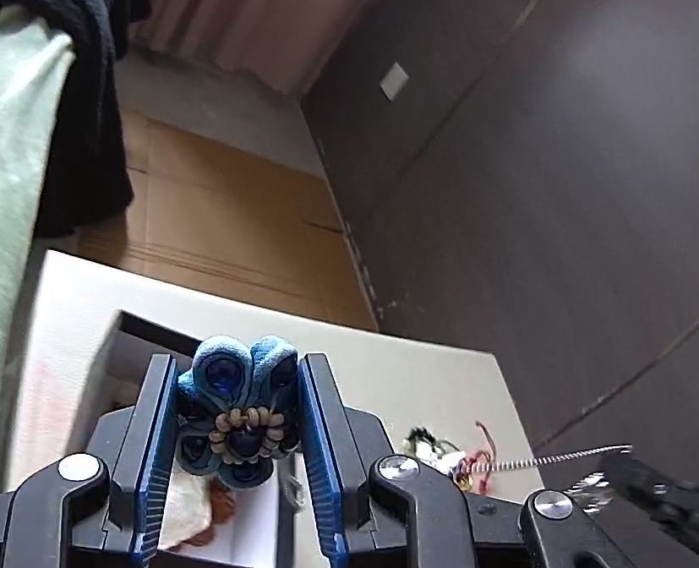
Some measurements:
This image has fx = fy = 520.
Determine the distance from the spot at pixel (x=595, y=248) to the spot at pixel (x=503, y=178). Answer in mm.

258

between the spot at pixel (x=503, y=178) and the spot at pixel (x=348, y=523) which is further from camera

spot at pixel (x=503, y=178)

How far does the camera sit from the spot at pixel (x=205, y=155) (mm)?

1215

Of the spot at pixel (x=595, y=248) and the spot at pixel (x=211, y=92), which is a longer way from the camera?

spot at pixel (x=211, y=92)

